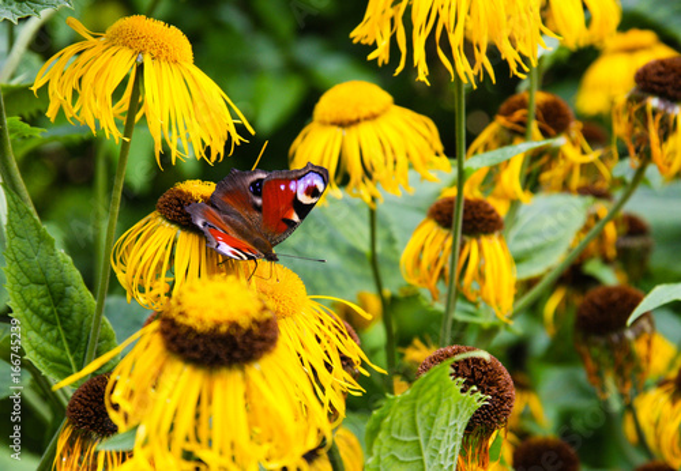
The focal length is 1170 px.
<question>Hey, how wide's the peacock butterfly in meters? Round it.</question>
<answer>0.05</answer>
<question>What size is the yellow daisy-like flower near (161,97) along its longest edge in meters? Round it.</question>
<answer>0.07</answer>
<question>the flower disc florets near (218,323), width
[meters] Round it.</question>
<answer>0.03</answer>
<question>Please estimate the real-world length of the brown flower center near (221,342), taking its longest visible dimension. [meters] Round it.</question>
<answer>0.03</answer>
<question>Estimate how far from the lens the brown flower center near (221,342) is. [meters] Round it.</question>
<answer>0.31</answer>
